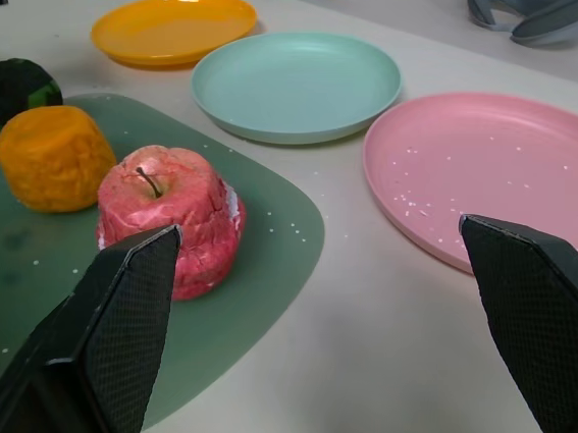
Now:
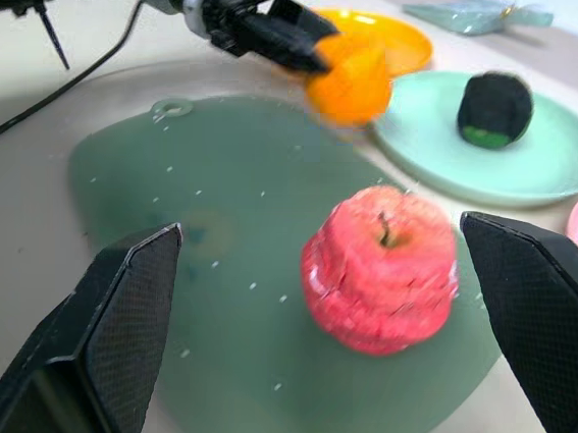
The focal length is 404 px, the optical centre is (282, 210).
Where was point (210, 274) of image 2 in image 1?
[32, 272]
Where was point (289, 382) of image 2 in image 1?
hidden
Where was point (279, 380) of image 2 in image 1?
hidden
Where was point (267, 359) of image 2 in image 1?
hidden
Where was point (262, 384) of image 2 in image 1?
hidden
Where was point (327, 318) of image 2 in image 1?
hidden
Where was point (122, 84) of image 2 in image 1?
out of view
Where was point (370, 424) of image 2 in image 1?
[185, 361]
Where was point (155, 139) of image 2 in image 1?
out of view
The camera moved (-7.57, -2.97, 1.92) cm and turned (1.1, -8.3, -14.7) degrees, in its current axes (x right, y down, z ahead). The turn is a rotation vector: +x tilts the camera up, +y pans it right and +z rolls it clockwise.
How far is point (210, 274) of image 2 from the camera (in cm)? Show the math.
Same point in image 1: (32, 272)
Lens distortion: small
Corrected for the turn = (32, 272) rotated by (-1.1, 8.3, 14.7) degrees = (98, 221)
Disparity in x = 98 - 210 = -112 px
Pixels from centre = 98 - 282 = -184 px
Depth = (focal length · move right - pixels from centre · move ahead) / disparity = (404 · (-7.57) - (-184) · 1.92) / (-112) = (-3058.28 - (-353.28)) / (-112) = -2705 / (-112) = 24.2 cm
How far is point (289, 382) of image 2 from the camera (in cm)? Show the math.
Same point in image 1: hidden, so can't triangulate
Estimated depth ≈ 19.0 cm
